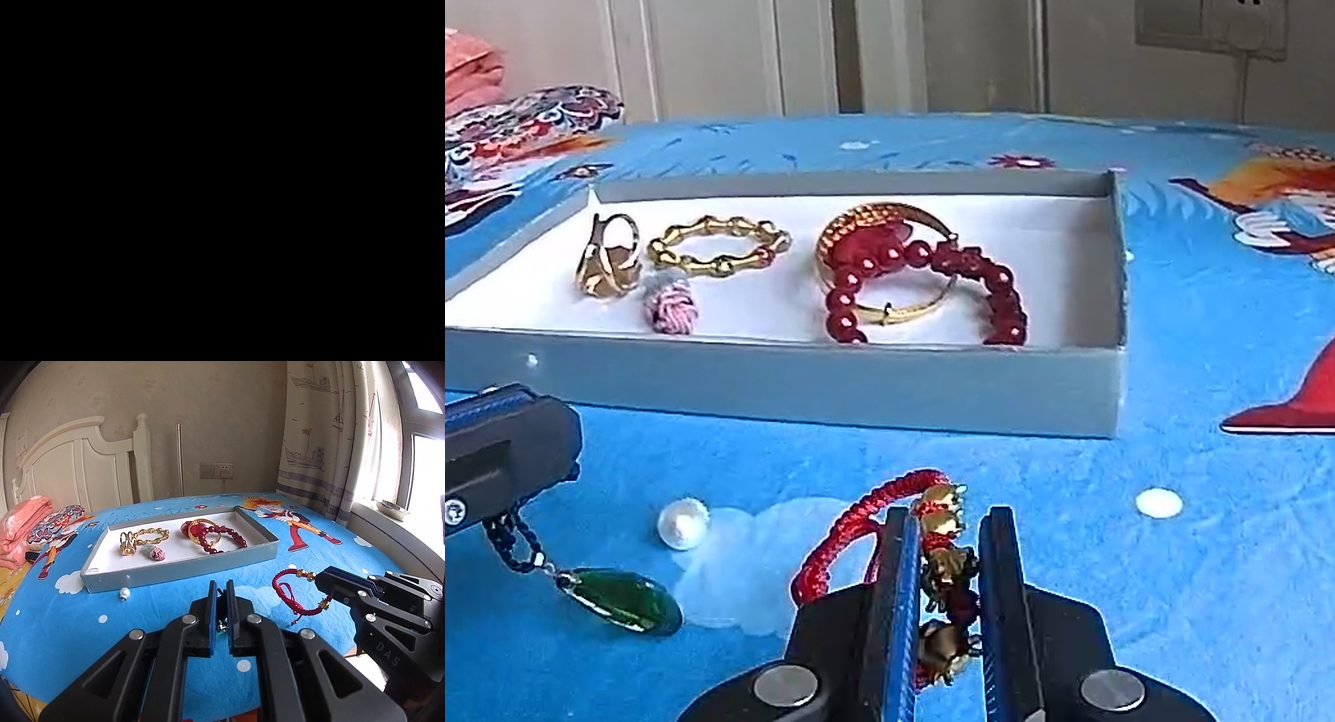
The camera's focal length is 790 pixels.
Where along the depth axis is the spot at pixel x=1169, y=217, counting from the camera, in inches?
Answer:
Somewhere near 15.5 inches.
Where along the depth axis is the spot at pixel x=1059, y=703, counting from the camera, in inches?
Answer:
Somewhere near 3.1 inches.
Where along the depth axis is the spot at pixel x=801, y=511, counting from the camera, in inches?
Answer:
Somewhere near 8.8 inches.
